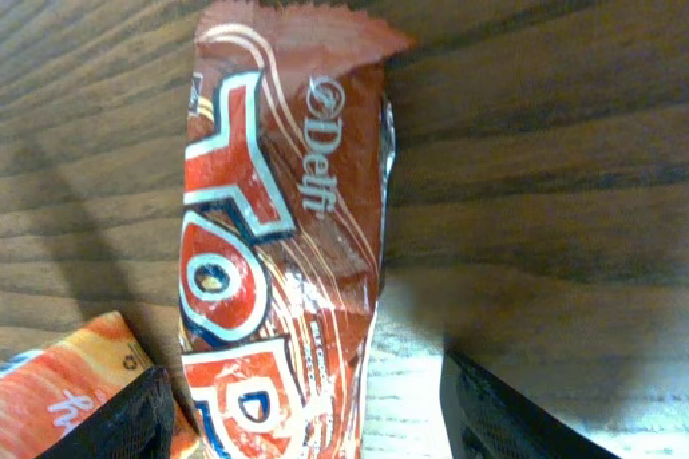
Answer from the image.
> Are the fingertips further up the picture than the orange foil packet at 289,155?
No.
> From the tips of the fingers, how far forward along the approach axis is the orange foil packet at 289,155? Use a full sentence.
Looking down the gripper's axis, the fingertips are behind the orange foil packet at 289,155 by 0.6 centimetres.
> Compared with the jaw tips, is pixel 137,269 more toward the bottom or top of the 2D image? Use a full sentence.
Pixel 137,269 is nearer the top of the 2D image than the jaw tips.
